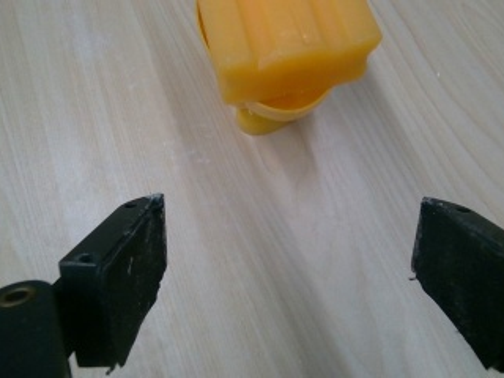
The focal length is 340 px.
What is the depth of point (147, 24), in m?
0.252
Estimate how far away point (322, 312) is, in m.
0.187
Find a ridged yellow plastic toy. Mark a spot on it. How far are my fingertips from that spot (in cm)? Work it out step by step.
Where the fingertips would meet: pixel (283, 208), depth ≈ 11.2 cm
Ridged yellow plastic toy: pixel (290, 46), depth ≈ 13.9 cm
Forward = object depth − fingertip depth = 13.9 − 11.2 = 2.7 cm
Right of the fingertips ≈ 0.5 cm
Down from the fingertips ≈ -6.4 cm
Total distance = √(forward² + right² + down²) = √(2.7² + 0.5² + (-6.4)²) = 7.0 cm
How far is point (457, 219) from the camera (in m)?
0.080
